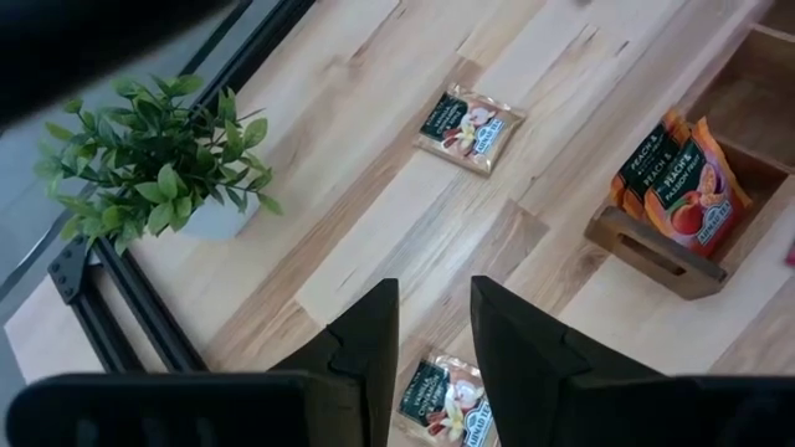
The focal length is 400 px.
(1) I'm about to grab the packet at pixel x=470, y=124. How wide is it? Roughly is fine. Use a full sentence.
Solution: The span of the packet at pixel x=470, y=124 from edge to edge is 72 millimeters.
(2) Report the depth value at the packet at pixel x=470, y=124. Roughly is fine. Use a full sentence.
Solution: The camera is separated from the packet at pixel x=470, y=124 by 342 millimeters.
